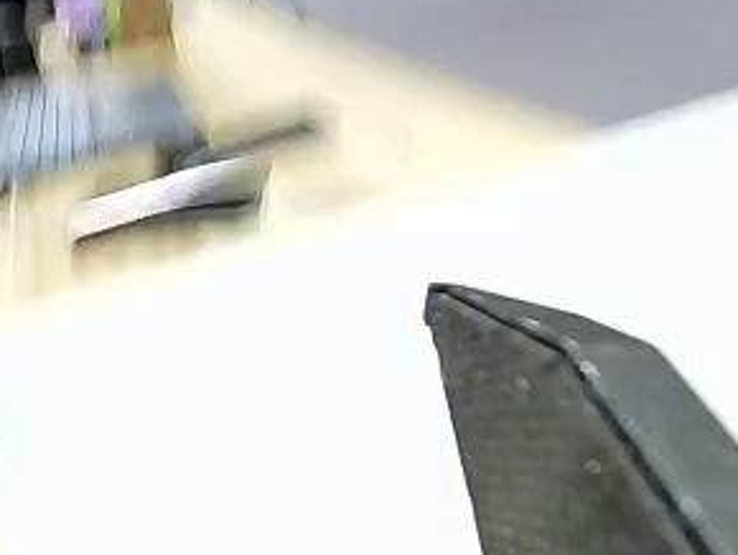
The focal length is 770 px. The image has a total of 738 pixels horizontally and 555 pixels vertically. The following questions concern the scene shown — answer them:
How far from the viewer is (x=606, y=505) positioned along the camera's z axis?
0.224 feet

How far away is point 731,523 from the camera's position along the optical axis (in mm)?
62

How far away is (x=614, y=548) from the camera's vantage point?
0.067 metres

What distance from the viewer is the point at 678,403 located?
71 millimetres

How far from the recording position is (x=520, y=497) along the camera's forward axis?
8.3cm

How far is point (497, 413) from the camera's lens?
0.286ft

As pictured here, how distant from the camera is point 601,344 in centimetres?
7.6
